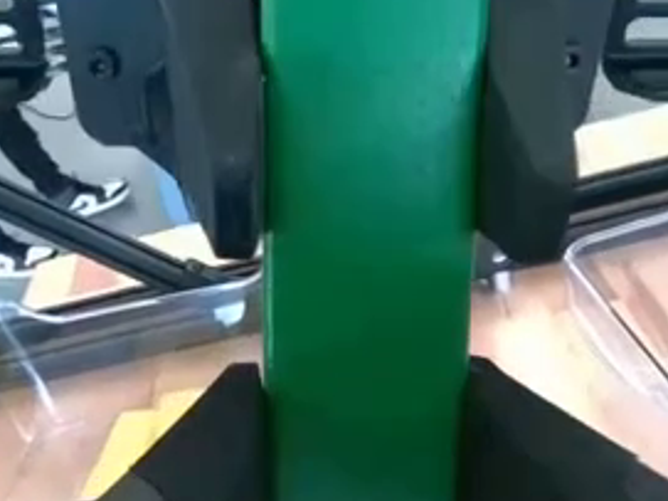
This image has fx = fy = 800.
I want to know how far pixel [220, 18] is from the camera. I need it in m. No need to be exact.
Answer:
0.09 m
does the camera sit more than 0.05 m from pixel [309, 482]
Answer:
Yes
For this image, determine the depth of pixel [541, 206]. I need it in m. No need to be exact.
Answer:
0.08 m
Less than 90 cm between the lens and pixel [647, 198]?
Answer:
Yes
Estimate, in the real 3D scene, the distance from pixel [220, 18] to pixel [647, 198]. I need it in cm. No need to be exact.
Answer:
58 cm
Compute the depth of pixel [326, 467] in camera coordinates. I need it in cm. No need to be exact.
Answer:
9 cm
